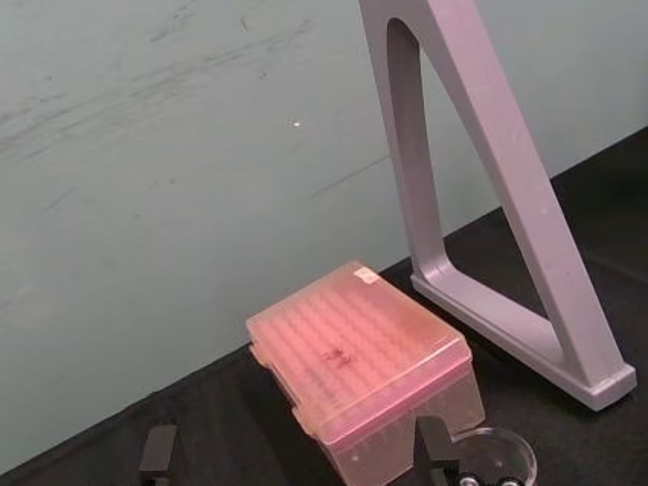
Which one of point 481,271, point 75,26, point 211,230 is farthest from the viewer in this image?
point 211,230

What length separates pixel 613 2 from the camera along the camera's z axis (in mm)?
803

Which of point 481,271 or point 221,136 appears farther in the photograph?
point 221,136

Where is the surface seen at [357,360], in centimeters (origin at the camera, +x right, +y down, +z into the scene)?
(1.6, 5.6, 29.6)

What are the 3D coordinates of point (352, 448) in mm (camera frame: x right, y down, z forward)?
(12, 90, 272)

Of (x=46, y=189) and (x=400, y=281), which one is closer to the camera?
(x=400, y=281)

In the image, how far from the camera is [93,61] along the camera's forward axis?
0.60m

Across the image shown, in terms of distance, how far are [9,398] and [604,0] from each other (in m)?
0.89

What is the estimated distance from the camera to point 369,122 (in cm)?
73.6

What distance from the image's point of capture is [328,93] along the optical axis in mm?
708

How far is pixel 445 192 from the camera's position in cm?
80.6

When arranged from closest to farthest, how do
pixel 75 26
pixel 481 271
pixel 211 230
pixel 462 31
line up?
pixel 462 31
pixel 481 271
pixel 75 26
pixel 211 230

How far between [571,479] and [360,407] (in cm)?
9.0

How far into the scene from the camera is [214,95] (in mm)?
658

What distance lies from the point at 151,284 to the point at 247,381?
331mm

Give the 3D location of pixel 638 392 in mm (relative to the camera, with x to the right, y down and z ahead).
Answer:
(140, 67, 284)

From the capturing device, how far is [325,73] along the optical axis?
0.70 metres

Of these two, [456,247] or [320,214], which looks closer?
[456,247]

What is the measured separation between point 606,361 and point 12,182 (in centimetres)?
57.2

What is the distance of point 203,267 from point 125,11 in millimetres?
301

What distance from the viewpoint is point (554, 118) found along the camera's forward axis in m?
0.84

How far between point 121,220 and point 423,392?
0.48 meters

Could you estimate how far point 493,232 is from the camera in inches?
17.39
